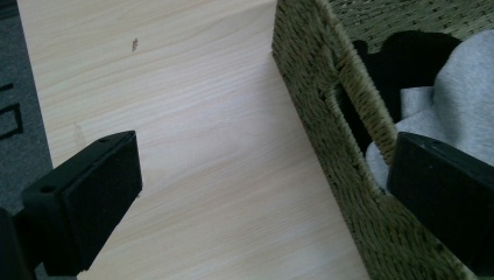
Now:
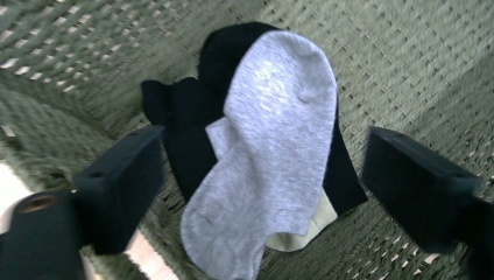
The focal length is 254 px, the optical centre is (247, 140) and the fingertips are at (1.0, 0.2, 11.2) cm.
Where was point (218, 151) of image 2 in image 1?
[408, 109]
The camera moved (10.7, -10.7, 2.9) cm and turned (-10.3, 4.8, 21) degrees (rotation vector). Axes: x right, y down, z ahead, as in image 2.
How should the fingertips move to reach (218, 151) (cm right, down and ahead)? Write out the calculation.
Match in image 1: (408, 109)
Lens distortion: small
With the camera's turn undone = (408, 109) rotated by (10.3, -4.8, -21) degrees = (358, 11)
Shift in x = 358 − 218 = 140 px
Pixels from centre = 358 − 247 = 111 px
Depth = (focal length × move right − pixels from centre × move ahead) ÷ shift = (254 × 10.7 − 111 × 2.9) ÷ 140 = (2717.8 − 321.9) ÷ 140 = 2395.9 ÷ 140 = 17.1 cm
Right of the camera = (x − centre x) × depth ÷ focal length = (218 − 247) × 17.1 ÷ 254 = -2.0 cm
Down from the camera = (y − centre y) × depth ÷ focal length = (151 − 140) × 17.1 ÷ 254 = 0.7 cm
From the fingertips = (right, down, depth) − fingertips = (-2.0, 0.7, 17.1) − (1.0, 0.2, 11.2) = (-3.0, 0.5, 5.9) cm
Between the fingers? no
